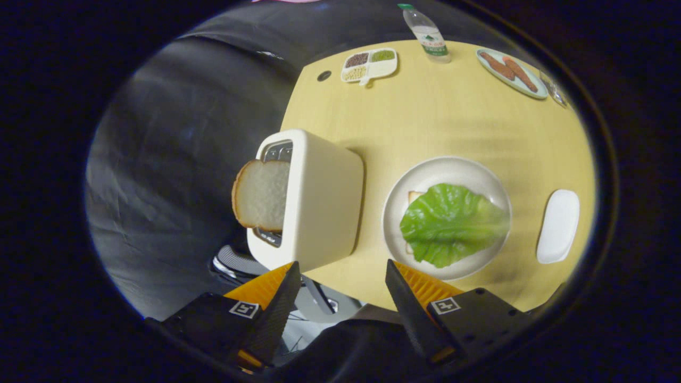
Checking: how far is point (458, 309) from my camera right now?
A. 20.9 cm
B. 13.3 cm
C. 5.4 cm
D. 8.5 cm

C.

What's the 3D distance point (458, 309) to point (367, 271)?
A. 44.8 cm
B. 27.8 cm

B.

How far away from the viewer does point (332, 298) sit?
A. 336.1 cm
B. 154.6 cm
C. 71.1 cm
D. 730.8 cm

C.

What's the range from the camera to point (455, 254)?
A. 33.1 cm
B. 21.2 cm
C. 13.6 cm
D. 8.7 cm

B.

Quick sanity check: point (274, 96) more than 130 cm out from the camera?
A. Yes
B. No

B.

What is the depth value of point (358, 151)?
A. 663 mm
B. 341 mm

B.

